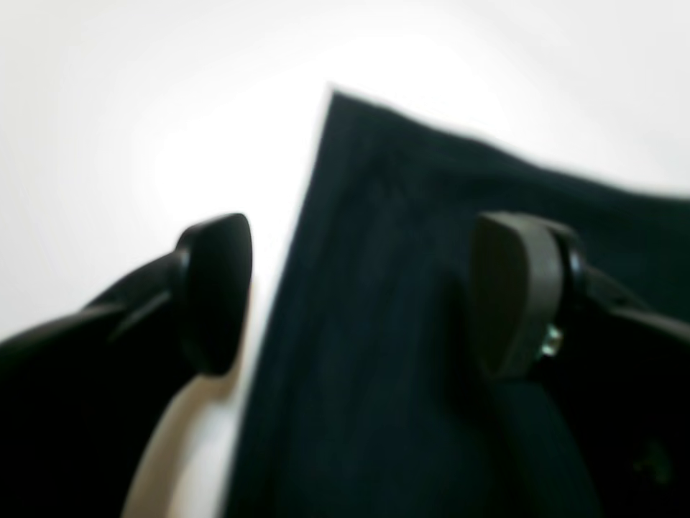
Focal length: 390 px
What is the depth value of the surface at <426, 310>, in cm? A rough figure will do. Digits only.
15
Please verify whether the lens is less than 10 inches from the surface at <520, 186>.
Yes
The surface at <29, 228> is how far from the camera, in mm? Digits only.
165
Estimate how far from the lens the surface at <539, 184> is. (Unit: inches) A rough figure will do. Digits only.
7
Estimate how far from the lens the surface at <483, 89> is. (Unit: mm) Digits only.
190
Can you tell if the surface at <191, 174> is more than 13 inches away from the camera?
No
